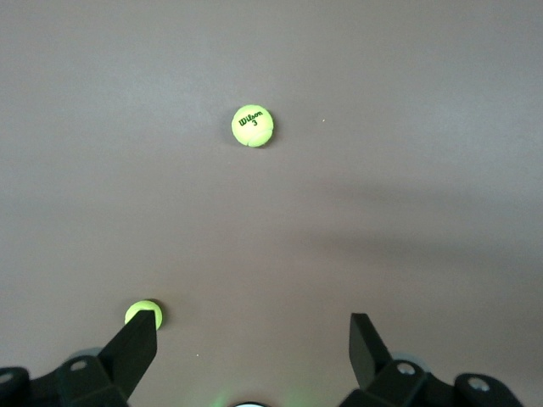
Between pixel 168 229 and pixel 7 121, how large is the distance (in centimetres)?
35.3

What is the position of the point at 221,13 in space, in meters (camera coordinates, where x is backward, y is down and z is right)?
(-0.552, -0.327, -0.089)

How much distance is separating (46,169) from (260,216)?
0.414m

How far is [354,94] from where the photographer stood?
1.869 feet

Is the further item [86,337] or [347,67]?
[86,337]

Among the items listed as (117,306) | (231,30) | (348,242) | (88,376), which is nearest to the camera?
(88,376)

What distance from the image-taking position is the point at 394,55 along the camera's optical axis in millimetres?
555

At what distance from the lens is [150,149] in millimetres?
602

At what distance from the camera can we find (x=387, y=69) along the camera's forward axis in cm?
55.9

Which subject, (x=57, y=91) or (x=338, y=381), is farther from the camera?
(x=338, y=381)

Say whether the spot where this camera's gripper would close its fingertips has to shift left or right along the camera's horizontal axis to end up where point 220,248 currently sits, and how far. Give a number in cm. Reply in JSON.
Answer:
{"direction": "left", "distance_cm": 9.3}

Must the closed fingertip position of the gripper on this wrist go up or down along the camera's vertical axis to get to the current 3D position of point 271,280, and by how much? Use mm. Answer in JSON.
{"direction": "down", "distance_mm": 80}

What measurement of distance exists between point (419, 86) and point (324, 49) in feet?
0.577

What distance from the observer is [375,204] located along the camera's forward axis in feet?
1.988

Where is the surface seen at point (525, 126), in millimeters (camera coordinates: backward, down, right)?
(-570, -141, 439)

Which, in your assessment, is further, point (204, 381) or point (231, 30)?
point (204, 381)

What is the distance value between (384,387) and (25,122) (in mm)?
734

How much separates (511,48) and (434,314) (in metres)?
0.493

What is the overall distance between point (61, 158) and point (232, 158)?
32.3 centimetres

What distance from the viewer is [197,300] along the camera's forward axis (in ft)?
2.153

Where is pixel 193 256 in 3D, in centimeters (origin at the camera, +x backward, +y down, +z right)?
(-63.9, 9.6, -15.8)

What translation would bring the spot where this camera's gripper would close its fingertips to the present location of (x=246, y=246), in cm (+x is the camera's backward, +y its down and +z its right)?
(-46.6, 1.3, -4.3)

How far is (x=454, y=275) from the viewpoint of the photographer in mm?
627

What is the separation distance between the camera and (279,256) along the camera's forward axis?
63.2 cm

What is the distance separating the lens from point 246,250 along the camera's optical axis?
632 millimetres

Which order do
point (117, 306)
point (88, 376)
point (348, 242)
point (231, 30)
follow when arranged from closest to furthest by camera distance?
point (88, 376)
point (231, 30)
point (348, 242)
point (117, 306)

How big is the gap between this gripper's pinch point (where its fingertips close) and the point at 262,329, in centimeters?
53.3
